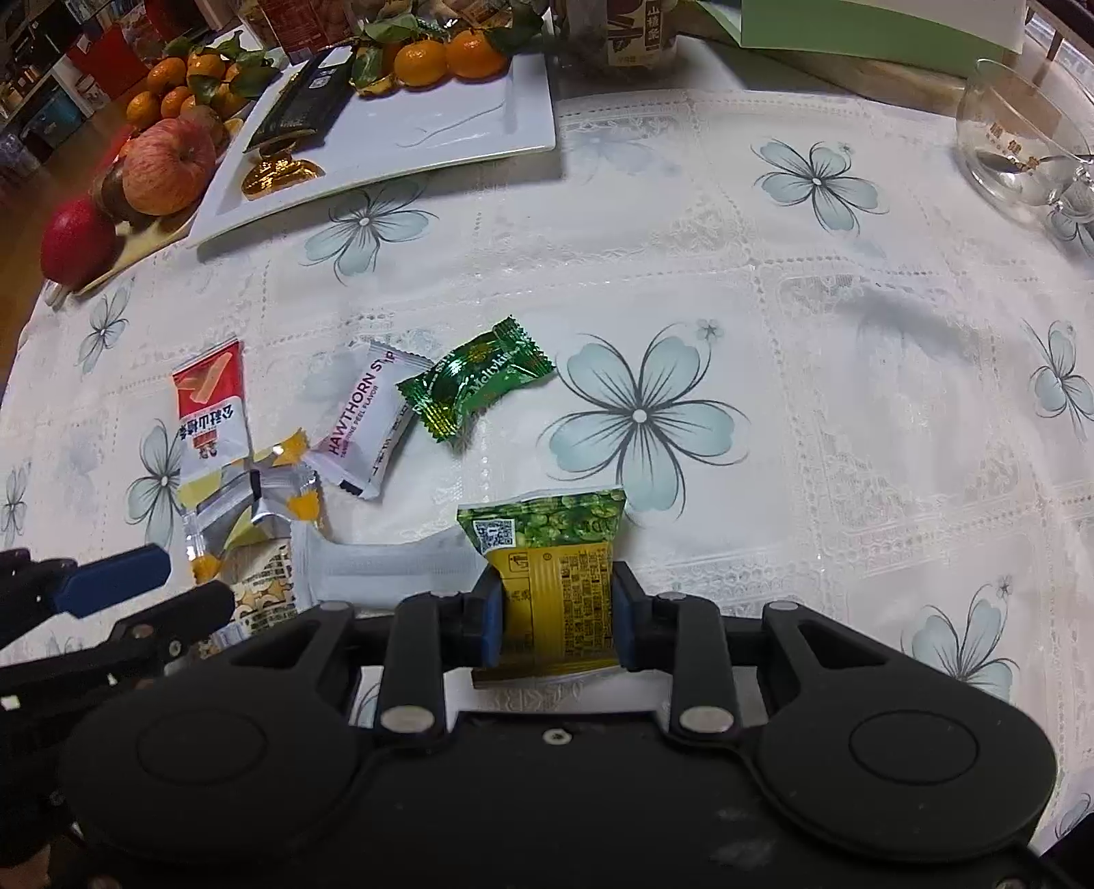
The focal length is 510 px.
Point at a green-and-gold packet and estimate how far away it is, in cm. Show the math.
Pixel: (503, 359)
Endpoints: (418, 414), (532, 340)
Span in pixels = √((532 − 418)² + (414 − 340)²) = 136 px
Real span ≈ 5.6 cm
Distance = focal length × real span ÷ span in pixels = 510 × 5.6 ÷ 136 = 21.0 cm
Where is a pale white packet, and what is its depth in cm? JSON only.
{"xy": [351, 458], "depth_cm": 19.5}
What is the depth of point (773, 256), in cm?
21.8
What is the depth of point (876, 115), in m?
0.25
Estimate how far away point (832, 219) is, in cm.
22.2
